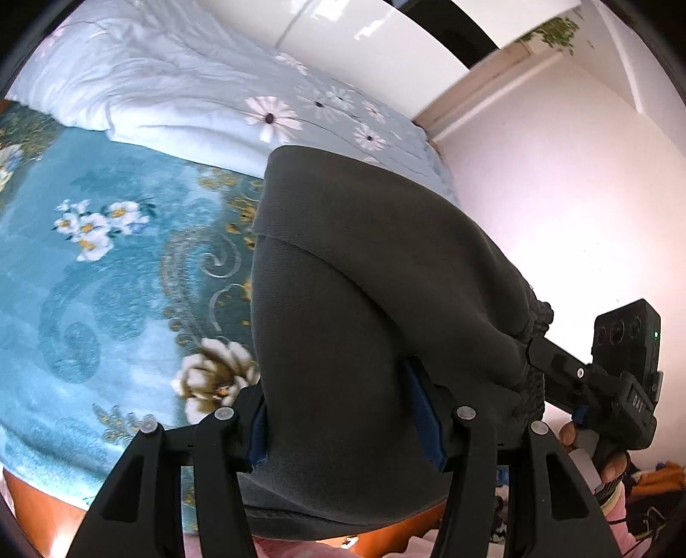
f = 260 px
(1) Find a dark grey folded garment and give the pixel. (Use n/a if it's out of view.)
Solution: (365, 266)
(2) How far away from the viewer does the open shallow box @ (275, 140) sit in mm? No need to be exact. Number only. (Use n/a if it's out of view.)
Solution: n/a
